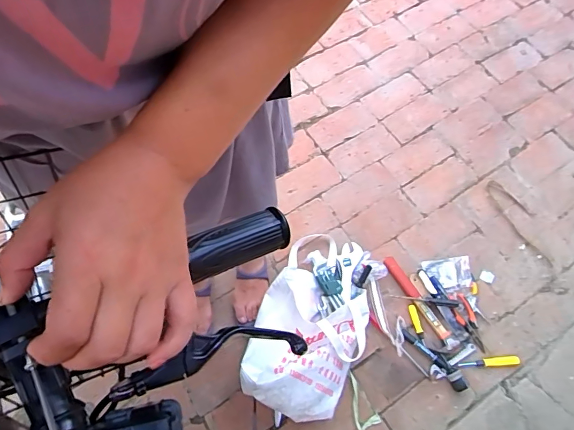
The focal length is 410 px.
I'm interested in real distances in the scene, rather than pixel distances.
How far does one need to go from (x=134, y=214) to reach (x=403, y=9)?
1904 mm

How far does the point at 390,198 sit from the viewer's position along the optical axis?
1.337 meters

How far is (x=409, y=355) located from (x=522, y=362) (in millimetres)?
306

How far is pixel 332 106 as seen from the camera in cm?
150.9

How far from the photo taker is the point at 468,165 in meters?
1.409

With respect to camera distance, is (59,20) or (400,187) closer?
(59,20)

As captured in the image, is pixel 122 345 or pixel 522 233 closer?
pixel 122 345

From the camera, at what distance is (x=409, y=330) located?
1.163m

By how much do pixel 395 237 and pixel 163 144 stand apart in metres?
1.135

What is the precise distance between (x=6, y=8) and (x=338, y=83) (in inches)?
59.71

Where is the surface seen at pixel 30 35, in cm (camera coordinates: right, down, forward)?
(-10.2, -7.2, 16.5)

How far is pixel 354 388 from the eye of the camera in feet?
3.587

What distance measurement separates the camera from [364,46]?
5.545 ft

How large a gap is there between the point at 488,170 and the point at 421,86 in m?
0.422

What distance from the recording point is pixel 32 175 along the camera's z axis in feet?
1.460

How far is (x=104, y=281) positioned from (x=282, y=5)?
0.183 meters

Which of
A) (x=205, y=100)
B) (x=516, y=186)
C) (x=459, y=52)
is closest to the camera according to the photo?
(x=205, y=100)

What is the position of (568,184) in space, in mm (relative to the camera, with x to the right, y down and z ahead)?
(946, -103, 1387)

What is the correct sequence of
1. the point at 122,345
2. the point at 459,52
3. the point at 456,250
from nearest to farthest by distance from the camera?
the point at 122,345 → the point at 456,250 → the point at 459,52

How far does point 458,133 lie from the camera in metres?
1.494

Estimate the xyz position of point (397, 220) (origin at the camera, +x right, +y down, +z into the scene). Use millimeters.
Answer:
(352, 16, 1312)

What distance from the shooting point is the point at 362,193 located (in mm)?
1355

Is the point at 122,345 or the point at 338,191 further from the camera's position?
the point at 338,191
